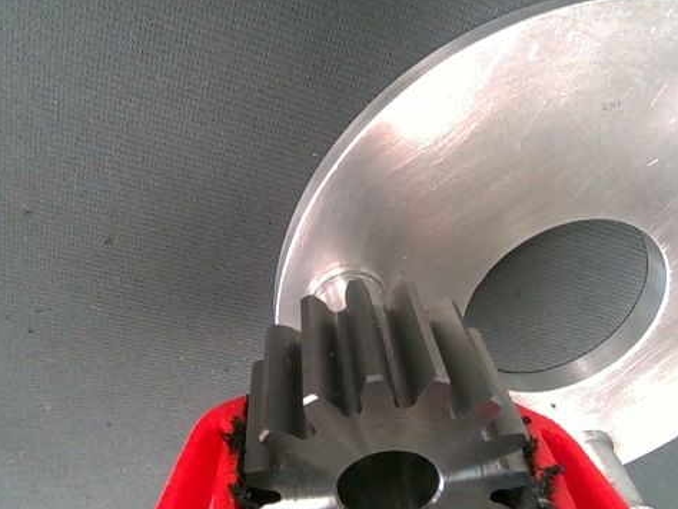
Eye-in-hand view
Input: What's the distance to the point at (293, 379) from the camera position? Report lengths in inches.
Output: 3.2
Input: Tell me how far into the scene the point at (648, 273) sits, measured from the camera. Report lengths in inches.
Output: 5.4
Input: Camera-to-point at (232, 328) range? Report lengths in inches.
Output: 5.0
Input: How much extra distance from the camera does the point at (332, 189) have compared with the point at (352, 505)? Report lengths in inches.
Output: 1.1
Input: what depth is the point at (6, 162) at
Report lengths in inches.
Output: 4.0
